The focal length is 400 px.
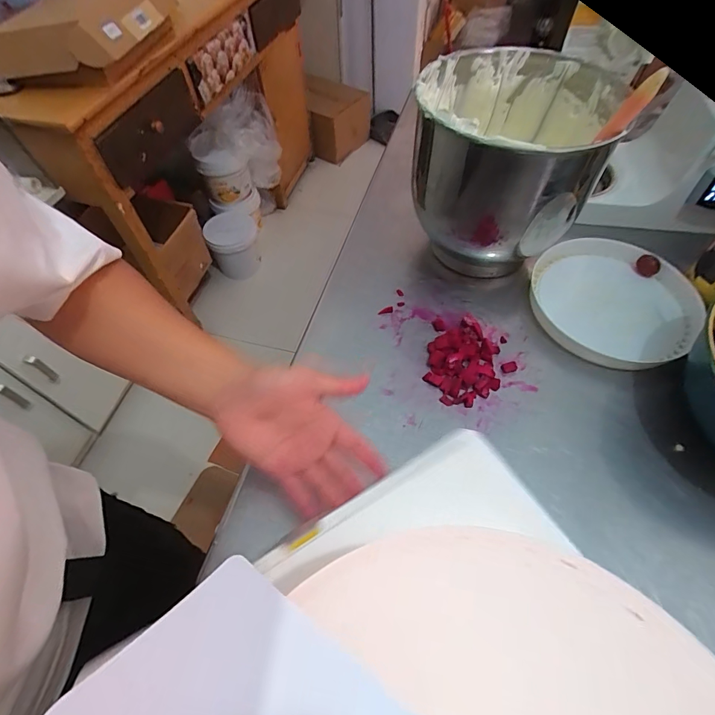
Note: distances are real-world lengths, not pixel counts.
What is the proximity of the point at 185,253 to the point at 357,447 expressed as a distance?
1.25 meters

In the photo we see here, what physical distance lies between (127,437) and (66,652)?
1043mm

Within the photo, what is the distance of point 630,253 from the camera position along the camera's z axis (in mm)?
552

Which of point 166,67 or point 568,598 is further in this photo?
point 166,67

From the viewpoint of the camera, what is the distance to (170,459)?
1308 millimetres

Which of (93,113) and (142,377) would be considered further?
(93,113)

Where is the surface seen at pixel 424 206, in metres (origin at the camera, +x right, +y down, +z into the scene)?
(0.087, -0.197, 0.526)

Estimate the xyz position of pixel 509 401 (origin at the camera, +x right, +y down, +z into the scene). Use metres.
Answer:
(0.175, 0.051, 0.464)

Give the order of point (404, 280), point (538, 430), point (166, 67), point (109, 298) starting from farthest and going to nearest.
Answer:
point (166, 67), point (404, 280), point (538, 430), point (109, 298)

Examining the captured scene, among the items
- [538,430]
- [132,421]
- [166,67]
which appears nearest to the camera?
[538,430]

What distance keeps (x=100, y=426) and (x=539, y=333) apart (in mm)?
1291

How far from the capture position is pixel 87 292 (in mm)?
298

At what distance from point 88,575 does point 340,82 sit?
71.41 inches

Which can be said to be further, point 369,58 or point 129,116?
point 369,58

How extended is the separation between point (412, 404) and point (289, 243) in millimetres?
1545

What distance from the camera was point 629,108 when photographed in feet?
1.20

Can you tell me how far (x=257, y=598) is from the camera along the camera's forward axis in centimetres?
14.8

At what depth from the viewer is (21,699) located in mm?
299

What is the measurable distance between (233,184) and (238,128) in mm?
187

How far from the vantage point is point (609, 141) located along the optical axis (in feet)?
1.23

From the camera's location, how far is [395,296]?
558mm

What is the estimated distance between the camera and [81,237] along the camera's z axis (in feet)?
1.04

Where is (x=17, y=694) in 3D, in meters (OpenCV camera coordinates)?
(-0.243, 0.241, 0.288)
